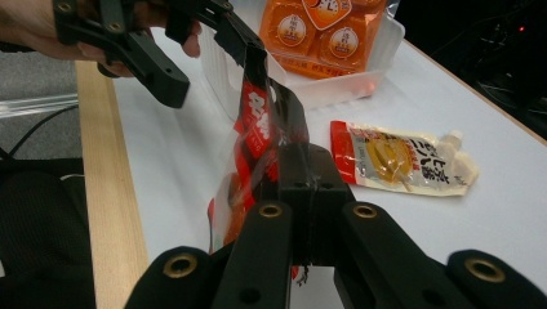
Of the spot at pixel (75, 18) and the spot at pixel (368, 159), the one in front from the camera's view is the spot at pixel (75, 18).
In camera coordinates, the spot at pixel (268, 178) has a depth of 107 millimetres.
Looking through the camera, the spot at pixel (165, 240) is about 224 millimetres away.
